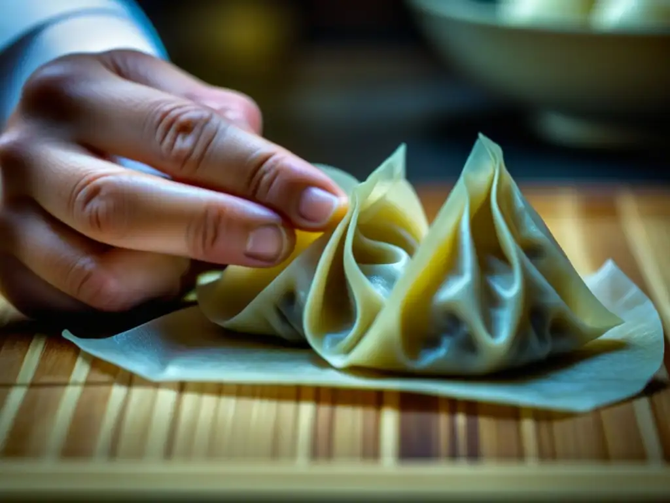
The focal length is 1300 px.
**Question:** From this vantage point, how far off is the parchment paper?
A. 13.7 in B. 7.1 in
**Answer:** A

**Question:** Depth of the surface at x=116, y=220 from the viewer?
A. 26.6 in B. 7.4 in C. 14.0 in
**Answer:** C

**Question:** What's the distance between the surface at x=118, y=119 and the parchment paper @ x=292, y=365?
A. 30.6 in B. 14.8 in C. 3.4 in D. 7.1 in
**Answer:** C

**Question:** Is the surface at x=118, y=119 nearer than 8 in to the camera or not?
A. Yes B. No
**Answer:** B

**Question:** the depth at the surface at x=392, y=424?
A. 6.1 in B. 12.7 in C. 8.8 in
**Answer:** B

**Question:** From where this photo was taken, how far away is the surface at x=324, y=396?
A. 13.1 in B. 42.0 in C. 75.2 in D. 23.5 in
**Answer:** A

